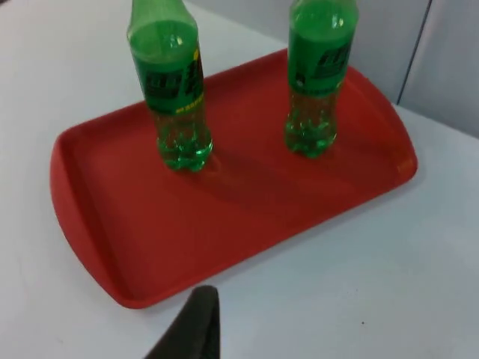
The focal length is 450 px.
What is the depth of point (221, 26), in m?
0.682
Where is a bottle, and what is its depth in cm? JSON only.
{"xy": [163, 29], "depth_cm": 38.0}
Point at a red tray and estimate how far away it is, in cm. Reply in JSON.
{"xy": [152, 229], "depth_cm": 47.5}
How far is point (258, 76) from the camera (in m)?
0.597
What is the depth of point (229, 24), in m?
0.684
